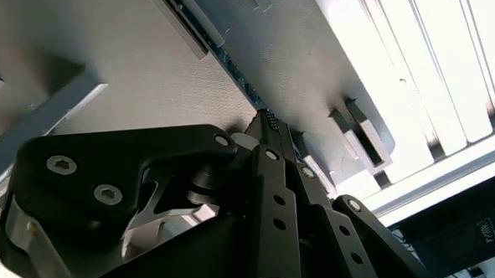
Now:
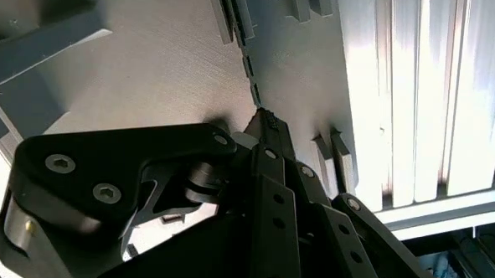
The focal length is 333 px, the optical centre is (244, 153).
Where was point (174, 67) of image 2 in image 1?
[172, 95]
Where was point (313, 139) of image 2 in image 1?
[329, 115]
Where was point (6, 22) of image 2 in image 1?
[25, 108]
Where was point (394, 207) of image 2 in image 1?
[446, 155]
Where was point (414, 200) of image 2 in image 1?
[467, 141]
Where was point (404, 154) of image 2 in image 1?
[437, 98]
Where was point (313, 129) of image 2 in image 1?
[326, 105]
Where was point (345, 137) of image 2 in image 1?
[362, 103]
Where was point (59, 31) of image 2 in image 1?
[55, 103]
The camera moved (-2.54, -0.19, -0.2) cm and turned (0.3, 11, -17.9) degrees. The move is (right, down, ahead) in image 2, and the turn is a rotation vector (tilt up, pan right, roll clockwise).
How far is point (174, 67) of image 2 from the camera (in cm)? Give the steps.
Match in image 1: (172, 95)
Lens distortion: small
Without the rotation = (172, 95) rotated by (-0.3, -11, 17.9) degrees = (125, 63)
Shift in x = 125 - 174 = -49 px
Pixels from centre = 125 - 244 = -119 px
Depth = (focal length * move right - pixels from centre * move ahead) / shift = (333 * (-2.54) - (-119) * (-0.2)) / (-49) = (-845.82 - 23.8) / (-49) = -869.62 / (-49) = 17.7 cm
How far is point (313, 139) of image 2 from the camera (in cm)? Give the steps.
Match in image 1: (329, 115)
Lens distortion: small
Without the rotation = (329, 115) rotated by (-0.3, -11, 17.9) degrees = (271, 135)
Shift in x = 271 - 313 = -42 px
Pixels from centre = 271 - 244 = 27 px
Depth = (focal length * move right - pixels from centre * move ahead) / shift = (333 * (-2.54) - 27 * (-0.2)) / (-42) = (-845.82 - (-5.4)) / (-42) = -840.42 / (-42) = 20.0 cm
